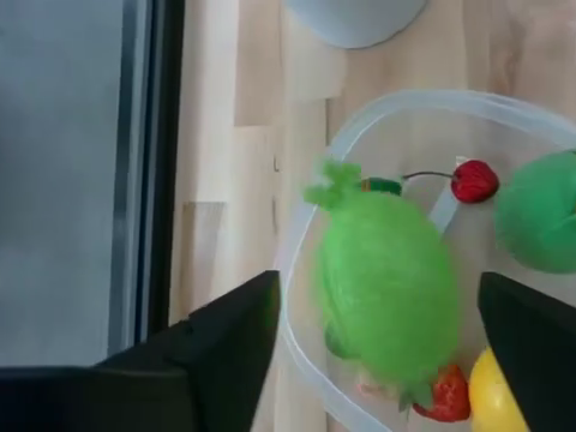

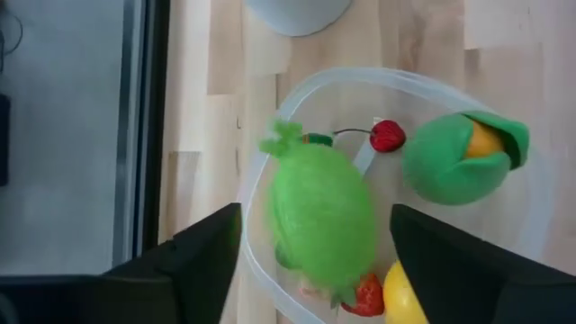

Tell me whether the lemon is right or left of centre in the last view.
right
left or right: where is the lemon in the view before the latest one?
right
